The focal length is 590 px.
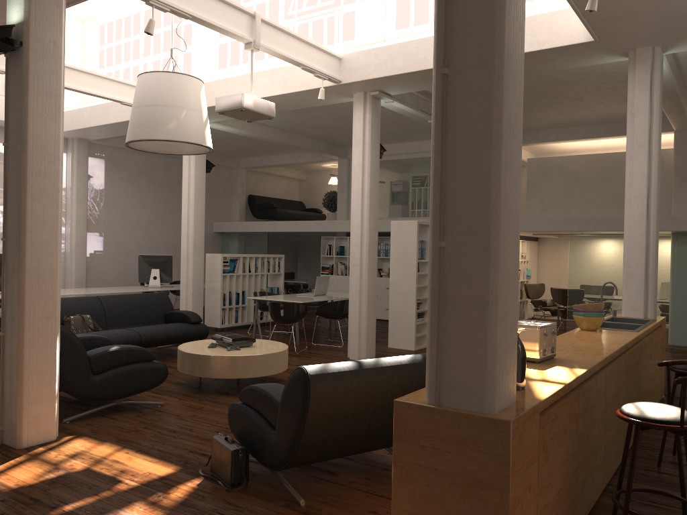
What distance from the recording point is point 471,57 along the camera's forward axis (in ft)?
10.5

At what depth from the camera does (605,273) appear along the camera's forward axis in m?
14.2

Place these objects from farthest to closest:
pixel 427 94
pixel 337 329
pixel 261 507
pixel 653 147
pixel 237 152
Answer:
pixel 237 152 → pixel 337 329 → pixel 427 94 → pixel 653 147 → pixel 261 507

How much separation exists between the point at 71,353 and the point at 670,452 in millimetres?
6543

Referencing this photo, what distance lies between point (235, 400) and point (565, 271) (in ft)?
46.1

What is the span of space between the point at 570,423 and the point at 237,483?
2.74 meters

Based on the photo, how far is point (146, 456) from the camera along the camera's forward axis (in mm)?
5710

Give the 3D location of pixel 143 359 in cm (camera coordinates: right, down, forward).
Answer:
(-245, 125, 729)

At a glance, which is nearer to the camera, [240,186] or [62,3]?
[62,3]

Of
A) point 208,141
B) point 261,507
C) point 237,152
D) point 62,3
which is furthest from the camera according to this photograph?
point 237,152

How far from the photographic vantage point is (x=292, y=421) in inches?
180

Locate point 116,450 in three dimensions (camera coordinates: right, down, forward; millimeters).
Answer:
(-2238, 1907, 5863)

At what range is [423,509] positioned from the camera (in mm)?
3300

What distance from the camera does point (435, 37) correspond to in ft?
10.9

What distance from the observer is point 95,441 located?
20.1 ft

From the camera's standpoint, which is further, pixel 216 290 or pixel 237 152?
pixel 237 152

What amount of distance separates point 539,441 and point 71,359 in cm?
529

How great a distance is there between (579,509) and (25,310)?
524 centimetres

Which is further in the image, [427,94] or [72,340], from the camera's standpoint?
[427,94]

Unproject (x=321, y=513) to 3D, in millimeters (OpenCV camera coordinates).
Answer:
(-172, 1964, 4553)

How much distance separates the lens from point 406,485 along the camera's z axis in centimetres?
336

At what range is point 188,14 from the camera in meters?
7.64

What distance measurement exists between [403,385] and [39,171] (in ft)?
13.6
